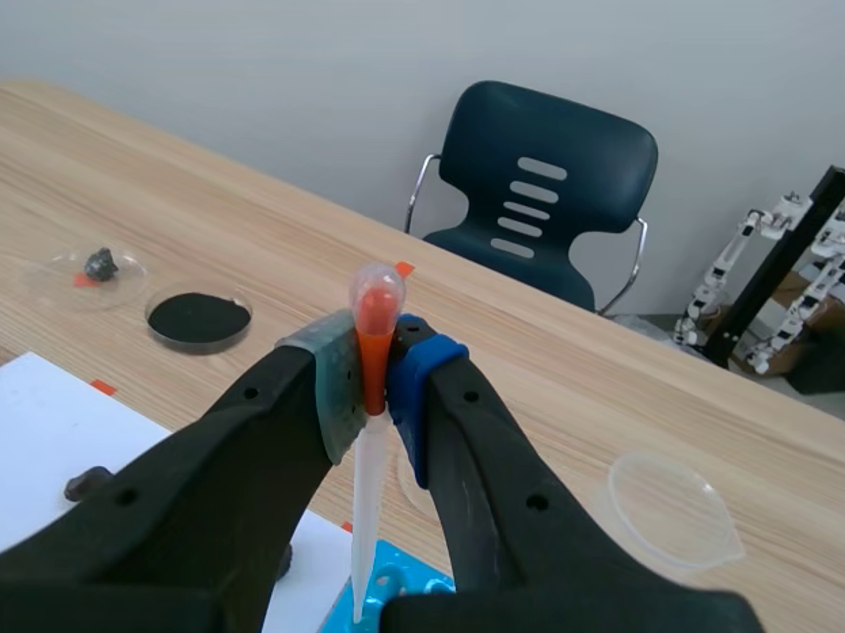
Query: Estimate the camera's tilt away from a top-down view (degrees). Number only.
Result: 52
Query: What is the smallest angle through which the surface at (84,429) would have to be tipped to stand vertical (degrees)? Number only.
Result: 89
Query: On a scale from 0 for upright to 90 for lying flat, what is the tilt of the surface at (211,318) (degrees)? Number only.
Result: 87
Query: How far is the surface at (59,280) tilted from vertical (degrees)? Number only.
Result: 89
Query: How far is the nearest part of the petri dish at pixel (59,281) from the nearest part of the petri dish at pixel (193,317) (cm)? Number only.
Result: 1.8
